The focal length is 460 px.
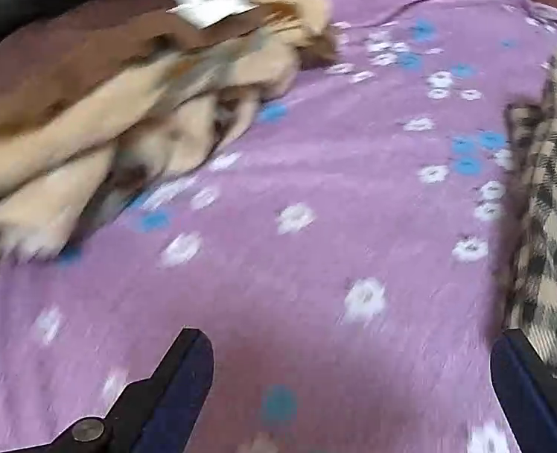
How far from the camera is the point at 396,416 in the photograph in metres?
0.222

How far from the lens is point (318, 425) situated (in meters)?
0.225

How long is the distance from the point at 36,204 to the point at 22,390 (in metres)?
0.121

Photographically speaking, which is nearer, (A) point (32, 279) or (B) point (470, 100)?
(A) point (32, 279)

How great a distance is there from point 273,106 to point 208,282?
0.623 feet

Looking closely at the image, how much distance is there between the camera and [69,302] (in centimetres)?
29.6

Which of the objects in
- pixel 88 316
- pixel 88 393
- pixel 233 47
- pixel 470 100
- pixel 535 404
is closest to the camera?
pixel 535 404

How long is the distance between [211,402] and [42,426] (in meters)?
0.115

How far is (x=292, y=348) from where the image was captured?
10.12 inches

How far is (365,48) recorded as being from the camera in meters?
0.463

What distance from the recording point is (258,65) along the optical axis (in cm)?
35.3

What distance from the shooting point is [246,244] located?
0.313 meters

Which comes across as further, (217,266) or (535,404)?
(217,266)

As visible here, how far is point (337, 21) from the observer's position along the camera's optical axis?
481 mm

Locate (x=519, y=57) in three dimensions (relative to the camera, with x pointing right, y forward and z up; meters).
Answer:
(0.262, 0.436, 0.190)

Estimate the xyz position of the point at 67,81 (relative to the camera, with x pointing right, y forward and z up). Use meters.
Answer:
(-0.136, 0.258, 0.088)

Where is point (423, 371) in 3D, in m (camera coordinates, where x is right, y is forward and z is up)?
(0.078, 0.238, -0.082)

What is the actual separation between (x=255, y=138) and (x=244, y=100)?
0.035 metres

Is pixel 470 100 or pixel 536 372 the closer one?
pixel 536 372

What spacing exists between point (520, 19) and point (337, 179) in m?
0.380

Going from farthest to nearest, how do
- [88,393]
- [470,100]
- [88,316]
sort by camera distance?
[470,100]
[88,316]
[88,393]

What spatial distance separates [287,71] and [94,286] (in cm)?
23.9

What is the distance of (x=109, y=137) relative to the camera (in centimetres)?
28.7
